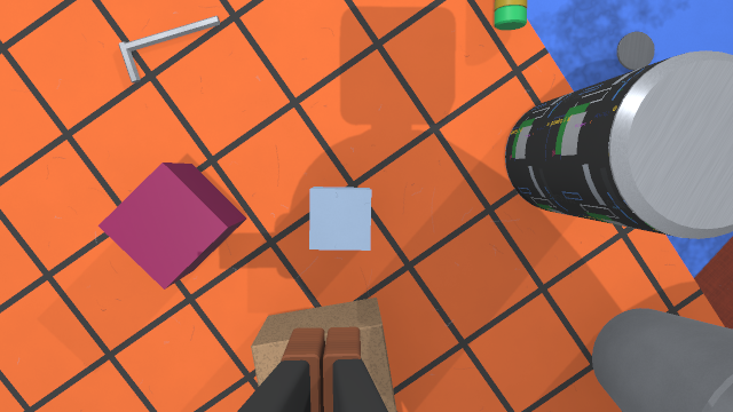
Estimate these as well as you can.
> The block seen at x=340, y=219 is how far from the camera? I need it in centimeters.
Somewhere near 25.3 cm.
> Is the surface at x=81, y=318 less than 20 cm away from where the picture was taken?
no
> More than 10 cm between the camera and the hex key seen at x=158, y=39?
yes
> Distance of the can seen at x=636, y=149 from the lens? I need it in centimeters.
The depth is 16.4 cm.
